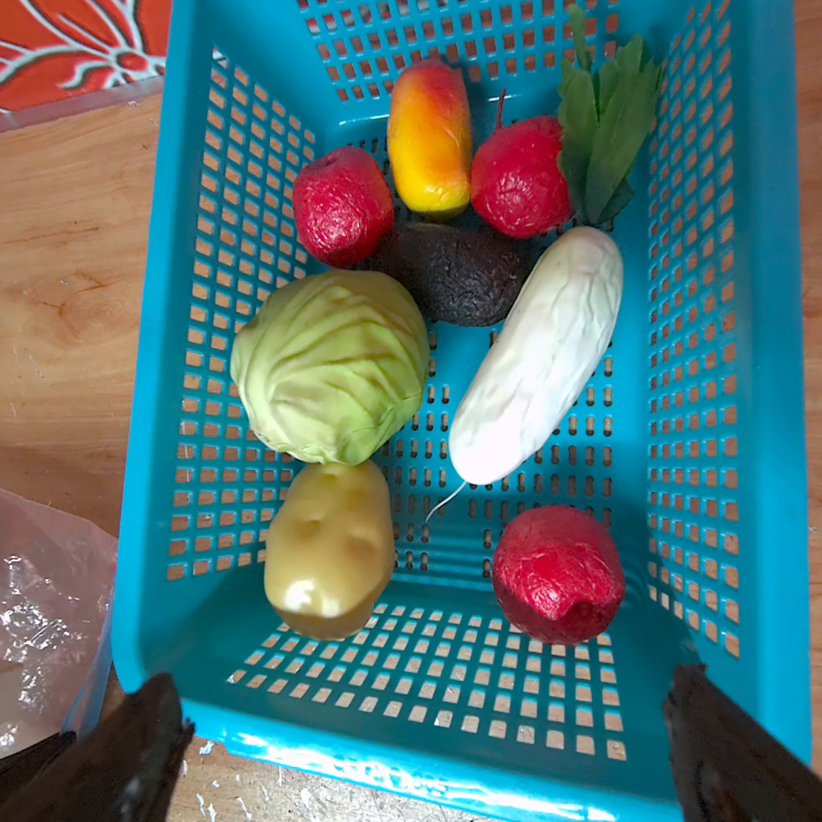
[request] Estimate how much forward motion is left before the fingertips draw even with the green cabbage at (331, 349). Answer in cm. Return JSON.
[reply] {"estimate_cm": 14.4}
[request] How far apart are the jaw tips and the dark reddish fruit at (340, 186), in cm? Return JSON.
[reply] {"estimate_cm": 24.0}
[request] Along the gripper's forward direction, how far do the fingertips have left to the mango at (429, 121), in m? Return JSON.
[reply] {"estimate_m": 0.242}
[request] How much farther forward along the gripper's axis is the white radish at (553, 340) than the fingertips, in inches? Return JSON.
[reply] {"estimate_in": 6.3}
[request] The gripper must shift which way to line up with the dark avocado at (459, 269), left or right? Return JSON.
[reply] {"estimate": "right"}
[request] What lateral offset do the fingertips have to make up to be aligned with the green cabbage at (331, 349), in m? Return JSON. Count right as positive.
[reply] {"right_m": -0.038}
